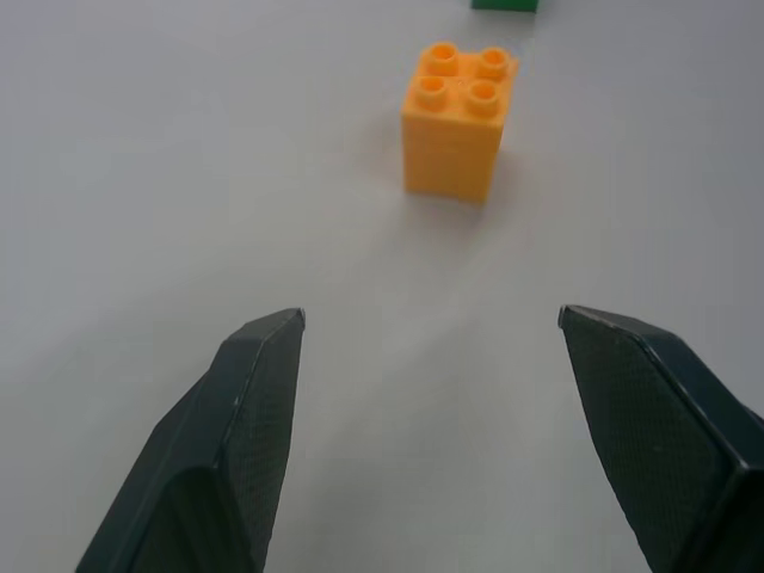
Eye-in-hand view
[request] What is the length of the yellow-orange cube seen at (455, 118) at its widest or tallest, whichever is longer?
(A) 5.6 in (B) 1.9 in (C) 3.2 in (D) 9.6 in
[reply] B
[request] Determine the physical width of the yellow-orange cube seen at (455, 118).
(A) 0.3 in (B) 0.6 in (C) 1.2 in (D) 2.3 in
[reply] C
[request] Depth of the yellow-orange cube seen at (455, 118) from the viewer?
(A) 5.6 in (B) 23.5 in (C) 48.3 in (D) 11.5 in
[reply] A
